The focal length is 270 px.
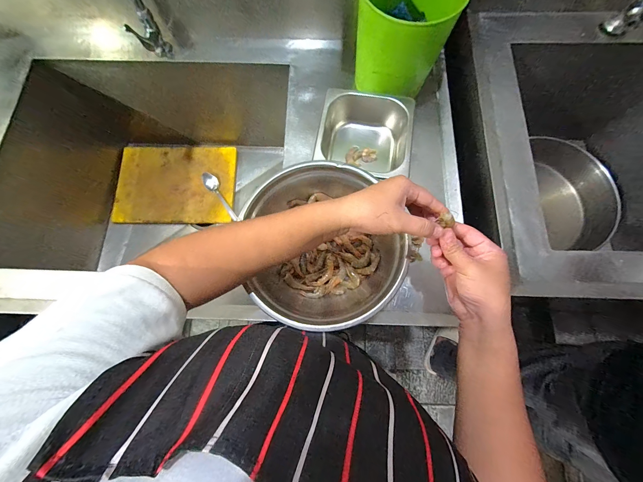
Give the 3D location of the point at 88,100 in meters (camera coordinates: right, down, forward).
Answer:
(-0.646, -0.390, 0.754)

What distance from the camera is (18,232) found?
22.95 inches

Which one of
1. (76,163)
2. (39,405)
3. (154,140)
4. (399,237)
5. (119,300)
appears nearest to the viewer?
(39,405)

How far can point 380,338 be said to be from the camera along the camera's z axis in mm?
1289

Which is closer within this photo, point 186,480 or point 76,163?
point 186,480

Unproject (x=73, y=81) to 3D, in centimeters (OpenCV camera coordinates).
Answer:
(-63.3, -40.5, 69.2)

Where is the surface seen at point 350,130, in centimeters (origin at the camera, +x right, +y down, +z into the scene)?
(5.8, -22.5, 55.1)

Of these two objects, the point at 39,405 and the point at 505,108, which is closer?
the point at 39,405

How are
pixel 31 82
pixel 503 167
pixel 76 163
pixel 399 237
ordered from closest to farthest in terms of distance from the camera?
pixel 399 237
pixel 503 167
pixel 31 82
pixel 76 163

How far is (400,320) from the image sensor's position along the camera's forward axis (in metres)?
0.447

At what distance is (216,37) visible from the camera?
0.651 meters

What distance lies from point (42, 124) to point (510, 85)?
3.409ft

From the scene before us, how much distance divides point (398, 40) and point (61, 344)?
534 millimetres

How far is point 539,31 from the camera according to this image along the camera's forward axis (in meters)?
0.531

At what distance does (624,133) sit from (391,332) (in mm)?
1027

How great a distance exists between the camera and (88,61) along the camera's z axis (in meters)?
0.608

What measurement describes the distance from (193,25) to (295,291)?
642mm

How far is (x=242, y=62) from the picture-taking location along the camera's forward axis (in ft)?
2.341

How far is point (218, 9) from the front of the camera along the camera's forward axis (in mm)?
611

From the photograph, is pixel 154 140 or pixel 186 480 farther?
pixel 154 140

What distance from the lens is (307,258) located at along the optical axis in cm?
44.9

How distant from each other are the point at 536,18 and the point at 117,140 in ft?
3.759

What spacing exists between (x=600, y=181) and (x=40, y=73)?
1325 millimetres
